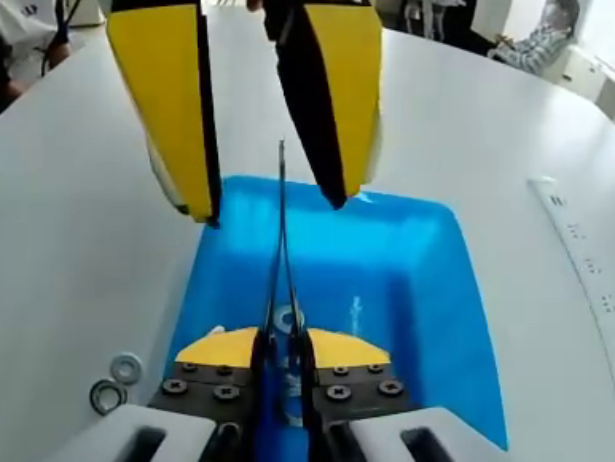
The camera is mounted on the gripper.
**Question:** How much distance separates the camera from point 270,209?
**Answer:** 16.4 cm.

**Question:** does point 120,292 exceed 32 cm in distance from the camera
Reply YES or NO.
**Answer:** NO.

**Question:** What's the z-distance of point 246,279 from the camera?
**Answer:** 17.9 cm.

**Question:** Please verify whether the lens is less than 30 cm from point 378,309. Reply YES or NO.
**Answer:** YES.

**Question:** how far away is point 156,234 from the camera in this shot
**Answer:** 18.7 cm.

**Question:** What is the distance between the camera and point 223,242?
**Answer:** 16.7 cm.

